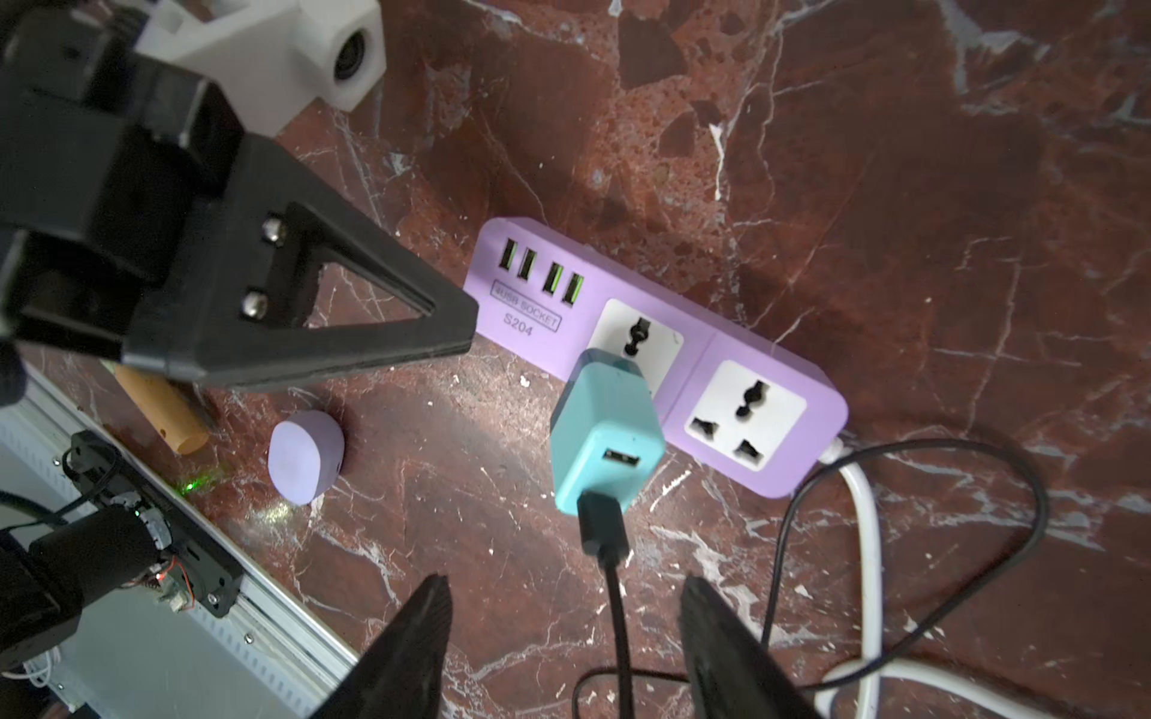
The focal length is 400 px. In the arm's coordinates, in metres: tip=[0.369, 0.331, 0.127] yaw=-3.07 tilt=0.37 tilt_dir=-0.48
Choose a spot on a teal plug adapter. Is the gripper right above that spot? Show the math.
Teal plug adapter: pixel (609, 445)
Spot straight below the gripper: (596, 510)
Gap right in the picture ≈ 0.001 m
Gap up in the picture ≈ 0.018 m
Picture right, in the arm's axes = (cos(yaw), sin(yaw)) = (cos(-3.07), sin(-3.07)) = (-0.997, -0.072)
Picture up, in the arm's axes = (-sin(yaw), cos(yaw)) = (0.072, -0.997)
Move = gap right × picture right + gap up × picture up = 0.001 × (-0.997, -0.072) + 0.018 × (0.072, -0.997) = (0.000, -0.018) m
Goal = tip + move = (0.369, 0.331) + (0.000, -0.018) = (0.369, 0.313) m
Distance to move = √(0.000² + (-0.018)²) = 0.018 m
Lined up (within 0.02 m)? 0.018 < 0.02, so yes
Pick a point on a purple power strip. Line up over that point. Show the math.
Purple power strip: pixel (545, 328)
Spot straight below the gripper: (596, 510)
Gap right in the picture ≈ -0.037 m
Gap up in the picture ≈ 0.041 m
Picture right, in the arm's axes = (cos(yaw), sin(yaw)) = (cos(-3.07), sin(-3.07)) = (-0.997, -0.072)
Picture up, in the arm's axes = (-sin(yaw), cos(yaw)) = (0.072, -0.997)
Move = gap right × picture right + gap up × picture up = -0.037 × (-0.997, -0.072) + 0.041 × (0.072, -0.997) = (0.040, -0.038) m
Goal = tip + move = (0.369, 0.331) + (0.040, -0.038) = (0.409, 0.293) m
Distance to move = √(0.040² + (-0.038)²) = 0.055 m
Lined up before the move (within 0.02 m)? 0.055 ≥ 0.02, so no
